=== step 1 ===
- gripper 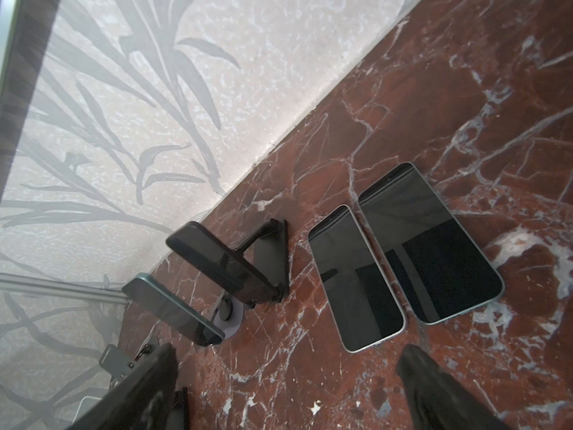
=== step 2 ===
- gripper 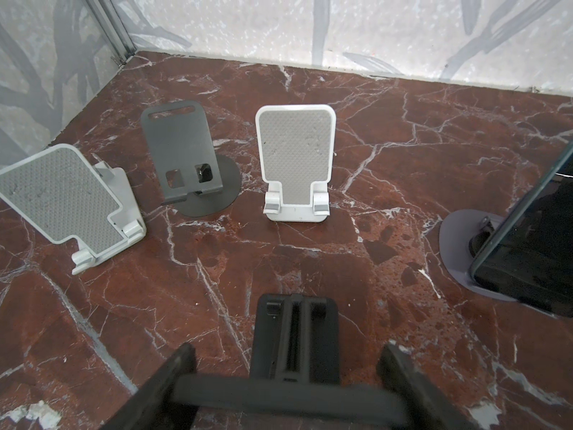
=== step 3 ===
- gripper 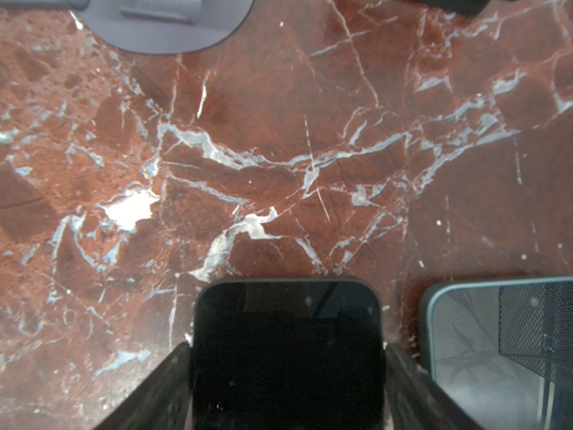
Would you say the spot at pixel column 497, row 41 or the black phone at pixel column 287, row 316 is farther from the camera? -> The spot at pixel column 497, row 41.
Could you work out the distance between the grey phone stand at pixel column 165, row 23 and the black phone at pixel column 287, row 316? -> Approximately 12.7 centimetres.
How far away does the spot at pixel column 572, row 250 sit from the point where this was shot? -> Approximately 10.9 centimetres.
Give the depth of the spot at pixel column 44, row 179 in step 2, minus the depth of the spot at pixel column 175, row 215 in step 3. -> 9.9 centimetres.
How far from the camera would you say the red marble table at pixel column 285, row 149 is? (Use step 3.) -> Approximately 10.6 centimetres.
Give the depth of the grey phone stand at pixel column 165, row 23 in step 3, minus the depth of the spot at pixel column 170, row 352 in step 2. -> -10.0 centimetres.
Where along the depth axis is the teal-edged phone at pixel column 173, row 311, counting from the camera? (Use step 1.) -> Approximately 32.8 centimetres.
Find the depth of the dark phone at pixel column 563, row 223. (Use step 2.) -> Approximately 14.7 centimetres.
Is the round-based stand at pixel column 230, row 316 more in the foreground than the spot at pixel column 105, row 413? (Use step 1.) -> No.
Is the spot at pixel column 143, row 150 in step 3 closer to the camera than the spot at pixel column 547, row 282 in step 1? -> Yes.
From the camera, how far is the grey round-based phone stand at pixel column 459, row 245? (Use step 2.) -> Approximately 23.3 centimetres.
